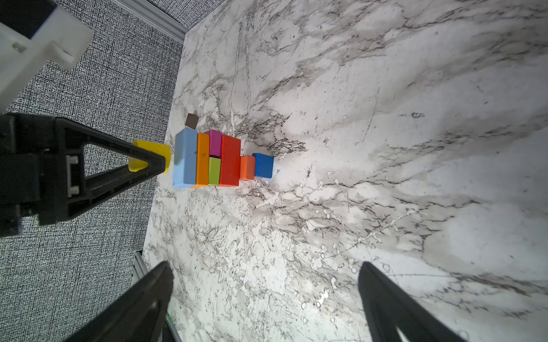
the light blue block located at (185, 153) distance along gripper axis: 0.131 m
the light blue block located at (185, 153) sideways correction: 0.085 m left
